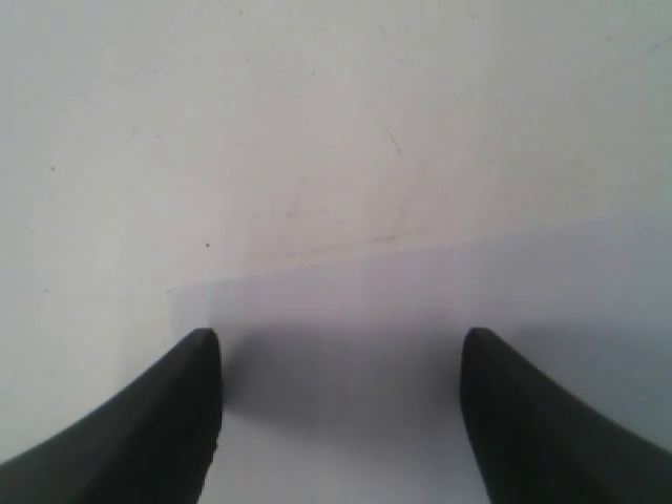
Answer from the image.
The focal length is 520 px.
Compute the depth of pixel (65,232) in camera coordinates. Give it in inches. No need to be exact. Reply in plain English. The range from the camera to pixel (65,232) is 5 inches.
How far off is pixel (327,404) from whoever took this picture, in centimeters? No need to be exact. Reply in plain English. The camera sees pixel (327,404) at a depth of 13 centimeters.
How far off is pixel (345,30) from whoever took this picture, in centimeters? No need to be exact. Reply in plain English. The camera is separated from pixel (345,30) by 13 centimeters.
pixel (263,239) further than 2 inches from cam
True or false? True.
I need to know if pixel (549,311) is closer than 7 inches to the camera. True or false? True.
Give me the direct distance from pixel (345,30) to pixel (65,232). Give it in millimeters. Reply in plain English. Taking depth into account, pixel (345,30) and pixel (65,232) are 86 millimeters apart.
